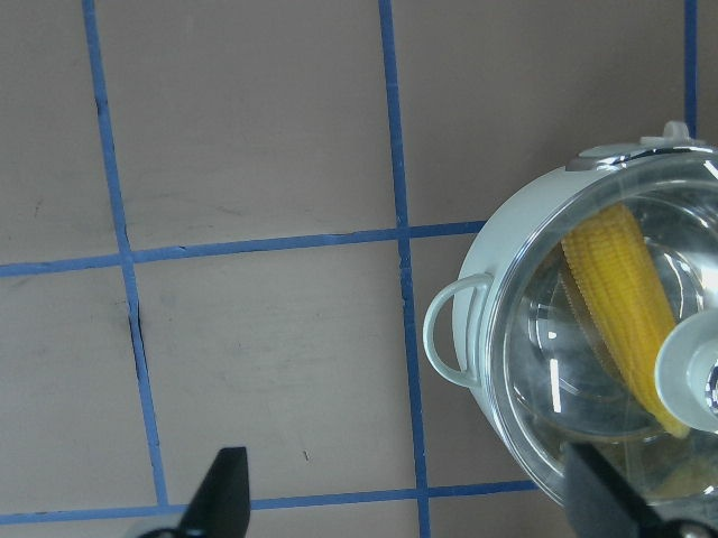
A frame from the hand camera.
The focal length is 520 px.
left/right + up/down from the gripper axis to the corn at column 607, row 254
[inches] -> right by 6.0in, up by 1.9in
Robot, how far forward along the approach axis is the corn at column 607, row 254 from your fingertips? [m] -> 0.193m
